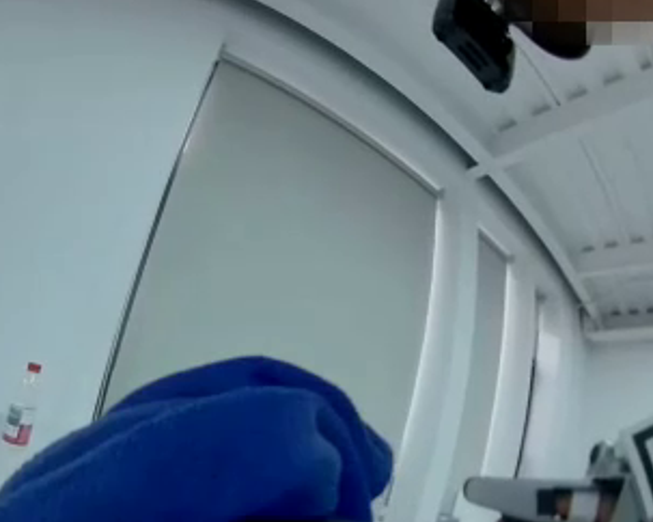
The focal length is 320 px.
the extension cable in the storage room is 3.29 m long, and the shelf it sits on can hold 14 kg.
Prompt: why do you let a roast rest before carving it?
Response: resting helps the meat hold on to its juices when you cut it.

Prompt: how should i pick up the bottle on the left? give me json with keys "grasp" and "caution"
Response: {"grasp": "hold it around the middle of the body", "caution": "grip gently so it doesn't get crushed and keep it upright"}

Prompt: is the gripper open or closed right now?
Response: i can't tell, since the jaws aren't clearly in view.

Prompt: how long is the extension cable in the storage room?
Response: the extension cable is 3.29 m long.

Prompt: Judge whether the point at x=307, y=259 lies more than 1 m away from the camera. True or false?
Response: true

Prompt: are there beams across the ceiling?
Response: yes, there are

